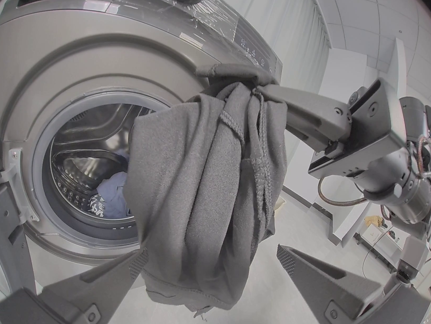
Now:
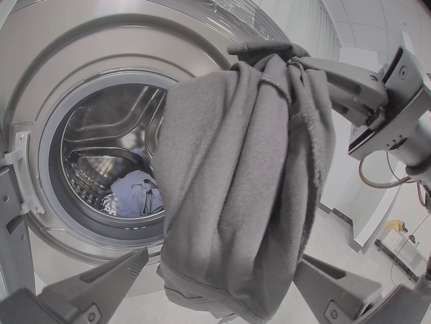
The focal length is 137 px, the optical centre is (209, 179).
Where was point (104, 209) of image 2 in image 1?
[91, 210]
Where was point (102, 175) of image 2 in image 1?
[86, 175]
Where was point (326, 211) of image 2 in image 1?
[307, 205]
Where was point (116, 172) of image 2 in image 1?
[101, 172]
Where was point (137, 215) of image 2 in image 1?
[123, 215]
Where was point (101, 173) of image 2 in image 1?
[86, 173]
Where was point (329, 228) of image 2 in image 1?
[309, 221]
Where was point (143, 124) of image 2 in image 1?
[127, 125]
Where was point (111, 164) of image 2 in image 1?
[95, 164]
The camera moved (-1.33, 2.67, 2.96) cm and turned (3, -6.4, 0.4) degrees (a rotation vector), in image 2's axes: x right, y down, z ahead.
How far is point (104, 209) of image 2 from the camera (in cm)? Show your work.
Match in image 1: (91, 210)
Lens distortion: too large to triangulate
Estimated depth: about 34.6 cm
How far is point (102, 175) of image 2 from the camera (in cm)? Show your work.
Match in image 1: (86, 175)
Lens distortion: too large to triangulate
Estimated depth: about 42.4 cm
